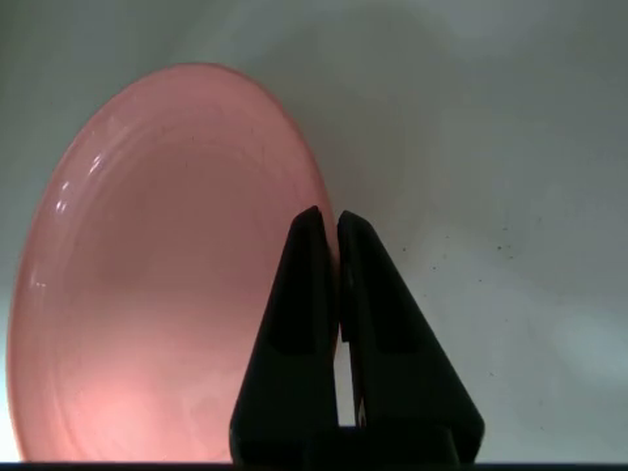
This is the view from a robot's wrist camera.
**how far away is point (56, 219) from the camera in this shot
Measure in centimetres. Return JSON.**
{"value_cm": 18}

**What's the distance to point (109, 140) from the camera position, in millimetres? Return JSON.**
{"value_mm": 176}

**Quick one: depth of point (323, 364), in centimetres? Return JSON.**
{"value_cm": 8}

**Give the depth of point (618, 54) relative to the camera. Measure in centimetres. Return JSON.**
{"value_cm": 16}

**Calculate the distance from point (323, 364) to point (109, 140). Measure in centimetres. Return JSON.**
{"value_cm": 15}

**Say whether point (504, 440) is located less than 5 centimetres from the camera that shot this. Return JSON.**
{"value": false}

